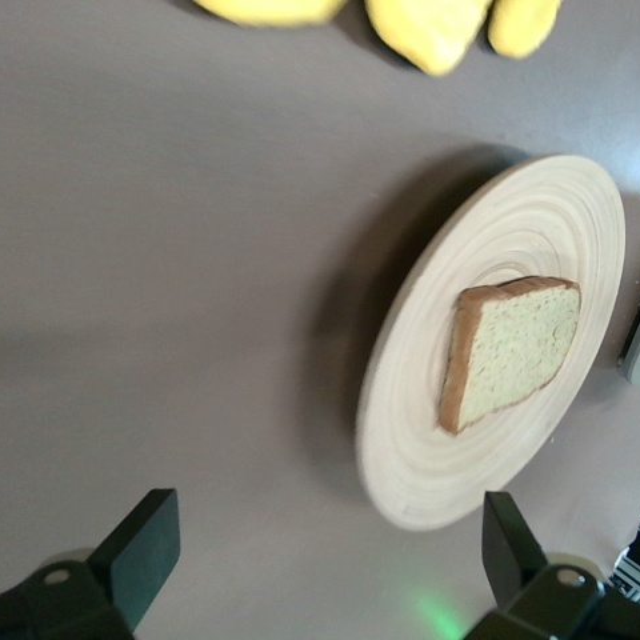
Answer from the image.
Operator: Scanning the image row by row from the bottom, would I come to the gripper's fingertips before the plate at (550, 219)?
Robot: Yep
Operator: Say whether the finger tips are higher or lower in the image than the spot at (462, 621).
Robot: Higher
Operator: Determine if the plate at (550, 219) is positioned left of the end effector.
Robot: Nope
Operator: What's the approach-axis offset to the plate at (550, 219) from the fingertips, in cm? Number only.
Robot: 20.7
